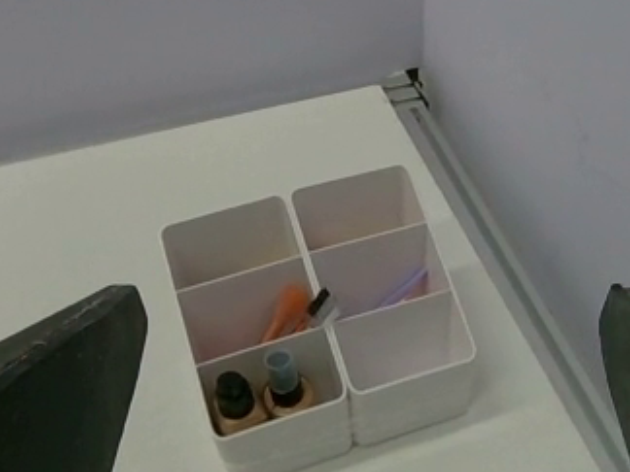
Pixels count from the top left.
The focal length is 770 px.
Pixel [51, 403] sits 11.2 centimetres from the camera.
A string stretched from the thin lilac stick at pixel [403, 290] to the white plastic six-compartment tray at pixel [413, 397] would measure 9.3 centimetres.
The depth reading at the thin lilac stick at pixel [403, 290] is 60.0 centimetres.
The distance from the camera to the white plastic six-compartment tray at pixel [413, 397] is 53.8 centimetres.
